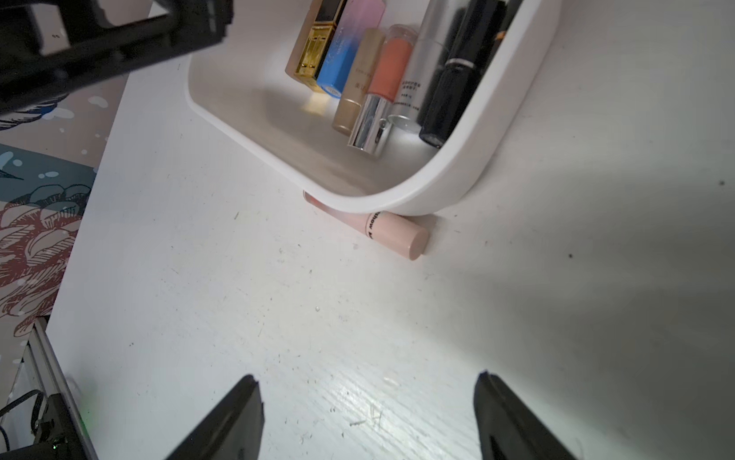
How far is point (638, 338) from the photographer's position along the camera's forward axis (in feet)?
0.392

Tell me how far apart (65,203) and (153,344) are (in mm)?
415

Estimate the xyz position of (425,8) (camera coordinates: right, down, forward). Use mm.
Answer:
(39, -138, 194)

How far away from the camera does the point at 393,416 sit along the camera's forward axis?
0.166 m

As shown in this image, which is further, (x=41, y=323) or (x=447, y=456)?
(x=41, y=323)

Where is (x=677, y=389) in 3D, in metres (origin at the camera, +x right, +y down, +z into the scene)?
(0.113, 0.054, 0.112)

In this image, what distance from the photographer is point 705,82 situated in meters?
0.119

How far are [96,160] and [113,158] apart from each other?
4.99 inches

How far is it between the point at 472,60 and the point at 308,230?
0.474 ft

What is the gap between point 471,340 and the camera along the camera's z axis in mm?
151

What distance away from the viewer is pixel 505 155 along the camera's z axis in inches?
6.13

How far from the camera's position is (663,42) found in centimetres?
12.8

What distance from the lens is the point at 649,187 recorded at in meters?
0.124

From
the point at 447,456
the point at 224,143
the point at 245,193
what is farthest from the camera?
the point at 224,143

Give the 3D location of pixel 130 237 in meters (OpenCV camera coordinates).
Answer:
(-0.305, 0.009, 0.382)

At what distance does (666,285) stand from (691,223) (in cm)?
2.4

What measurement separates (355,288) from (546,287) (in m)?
0.104

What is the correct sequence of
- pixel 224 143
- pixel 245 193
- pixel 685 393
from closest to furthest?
pixel 685 393
pixel 245 193
pixel 224 143

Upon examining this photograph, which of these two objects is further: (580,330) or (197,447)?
(580,330)

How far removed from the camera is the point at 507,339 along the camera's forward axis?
0.469 feet

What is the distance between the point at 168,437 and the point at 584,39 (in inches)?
15.80

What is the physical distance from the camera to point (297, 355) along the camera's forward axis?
20.8 centimetres

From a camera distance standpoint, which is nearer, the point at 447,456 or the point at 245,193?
the point at 447,456
